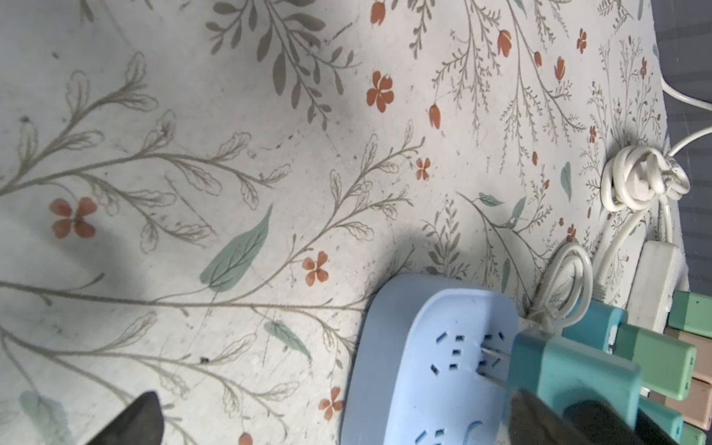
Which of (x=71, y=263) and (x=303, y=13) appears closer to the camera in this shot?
(x=71, y=263)

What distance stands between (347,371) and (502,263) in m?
0.133

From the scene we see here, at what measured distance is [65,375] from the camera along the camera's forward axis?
105mm

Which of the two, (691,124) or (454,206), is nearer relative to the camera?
(454,206)

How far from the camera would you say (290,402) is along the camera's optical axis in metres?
0.159

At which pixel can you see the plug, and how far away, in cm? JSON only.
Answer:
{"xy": [570, 373], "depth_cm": 15.6}

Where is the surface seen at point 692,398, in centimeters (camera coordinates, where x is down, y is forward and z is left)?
(16.5, 40.4, -34.0)

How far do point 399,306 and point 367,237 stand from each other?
3.2 cm

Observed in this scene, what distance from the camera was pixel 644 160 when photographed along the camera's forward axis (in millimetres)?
337

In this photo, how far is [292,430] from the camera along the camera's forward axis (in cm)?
16.3

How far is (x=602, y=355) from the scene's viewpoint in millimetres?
160

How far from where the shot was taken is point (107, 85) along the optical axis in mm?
100

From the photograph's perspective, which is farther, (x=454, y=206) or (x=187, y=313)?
(x=454, y=206)

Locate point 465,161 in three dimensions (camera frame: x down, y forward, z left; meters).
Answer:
(-0.033, 0.214, -0.062)

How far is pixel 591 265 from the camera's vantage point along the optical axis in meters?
0.327

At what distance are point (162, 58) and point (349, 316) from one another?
0.124m

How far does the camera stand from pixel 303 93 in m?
0.141

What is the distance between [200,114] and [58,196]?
46mm
